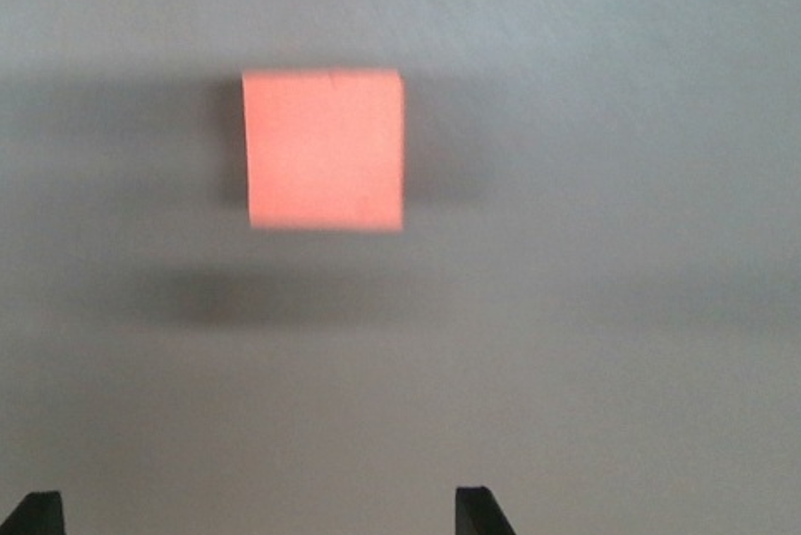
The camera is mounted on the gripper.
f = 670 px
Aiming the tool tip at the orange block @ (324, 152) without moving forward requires 20 millimeters right and 90 millimeters up.
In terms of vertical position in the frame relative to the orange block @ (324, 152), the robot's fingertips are further down.
